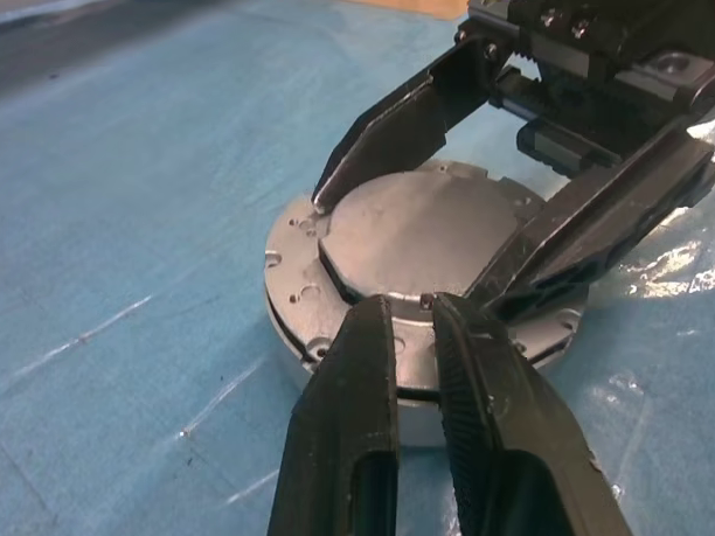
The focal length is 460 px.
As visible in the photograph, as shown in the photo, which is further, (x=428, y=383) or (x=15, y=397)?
(x=15, y=397)

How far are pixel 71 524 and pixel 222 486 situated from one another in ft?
0.135

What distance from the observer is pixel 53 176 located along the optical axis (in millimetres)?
254

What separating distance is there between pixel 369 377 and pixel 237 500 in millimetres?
80

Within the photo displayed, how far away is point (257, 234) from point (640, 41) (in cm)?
15.1

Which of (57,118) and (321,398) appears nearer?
(321,398)

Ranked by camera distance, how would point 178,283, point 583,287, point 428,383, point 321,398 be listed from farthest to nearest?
point 178,283
point 583,287
point 428,383
point 321,398

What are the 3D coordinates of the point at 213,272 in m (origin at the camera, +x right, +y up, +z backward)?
(-0.058, -0.002, -0.188)

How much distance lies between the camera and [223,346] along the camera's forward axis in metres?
0.161

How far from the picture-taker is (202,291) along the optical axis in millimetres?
181

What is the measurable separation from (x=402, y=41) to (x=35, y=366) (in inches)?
12.40

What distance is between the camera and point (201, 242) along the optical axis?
20.2 centimetres

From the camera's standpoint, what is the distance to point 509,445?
2.35 inches

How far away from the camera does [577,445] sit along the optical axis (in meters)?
0.060

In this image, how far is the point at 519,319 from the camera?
0.384 feet

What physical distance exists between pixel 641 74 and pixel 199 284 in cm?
16.0

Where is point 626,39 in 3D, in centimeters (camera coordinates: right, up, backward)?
(6.2, 5.3, -10.4)

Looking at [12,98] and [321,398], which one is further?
[12,98]

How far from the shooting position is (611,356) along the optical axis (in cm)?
14.4

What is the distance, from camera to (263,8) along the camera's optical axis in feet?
1.428

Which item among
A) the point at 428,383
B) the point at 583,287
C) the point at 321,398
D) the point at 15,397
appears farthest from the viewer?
the point at 15,397

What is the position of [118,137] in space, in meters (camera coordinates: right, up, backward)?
(-0.145, 0.080, -0.279)

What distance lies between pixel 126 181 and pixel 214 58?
163 mm
